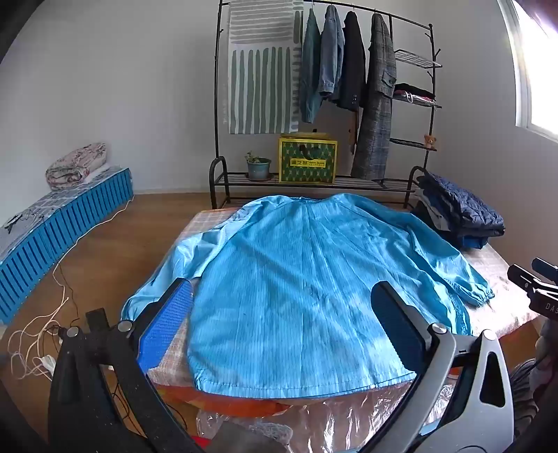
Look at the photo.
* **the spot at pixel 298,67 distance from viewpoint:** 1.006 metres
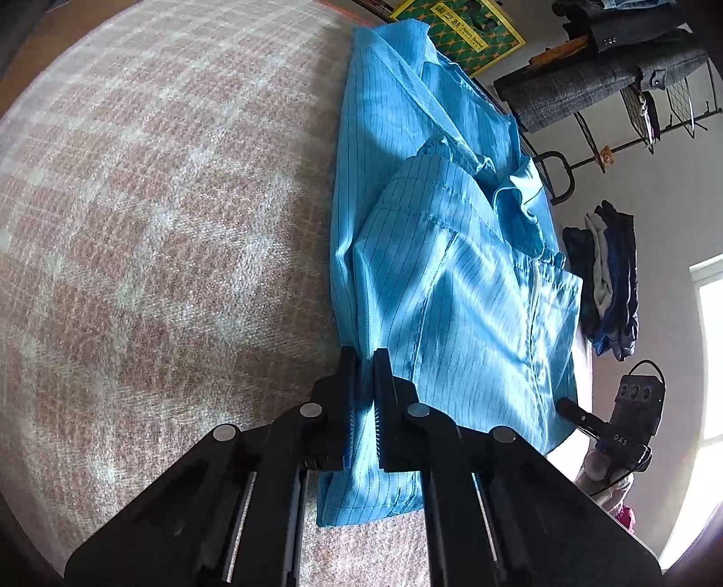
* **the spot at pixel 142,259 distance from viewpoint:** 0.094 metres
